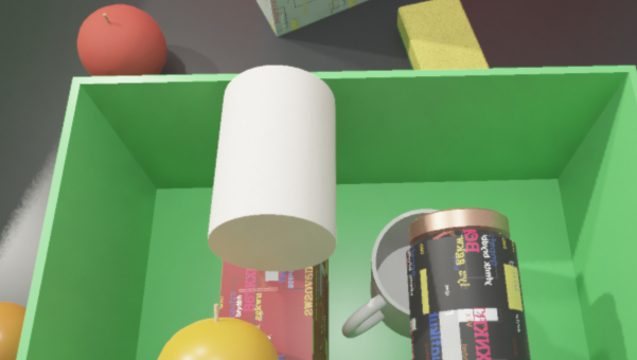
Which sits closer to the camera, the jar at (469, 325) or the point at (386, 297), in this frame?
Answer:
the jar at (469, 325)
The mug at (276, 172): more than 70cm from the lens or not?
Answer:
no
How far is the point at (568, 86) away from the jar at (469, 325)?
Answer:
~18.6cm
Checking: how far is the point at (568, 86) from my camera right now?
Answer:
~41.7cm
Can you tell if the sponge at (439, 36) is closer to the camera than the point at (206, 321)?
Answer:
no
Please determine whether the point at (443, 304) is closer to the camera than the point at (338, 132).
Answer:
yes
